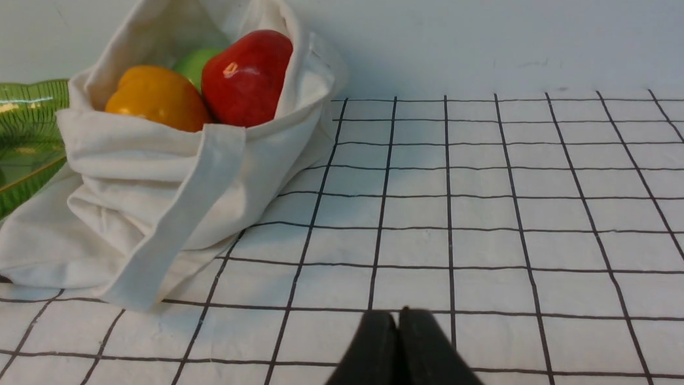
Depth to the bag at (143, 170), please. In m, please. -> 0.383
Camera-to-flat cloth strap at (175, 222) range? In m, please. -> 0.324
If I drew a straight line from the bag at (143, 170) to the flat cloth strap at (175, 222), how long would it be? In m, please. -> 0.075
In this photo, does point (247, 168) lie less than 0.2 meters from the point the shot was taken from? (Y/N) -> N.
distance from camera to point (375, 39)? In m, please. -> 0.556
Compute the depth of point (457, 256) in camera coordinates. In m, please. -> 0.384
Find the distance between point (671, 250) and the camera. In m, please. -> 0.371
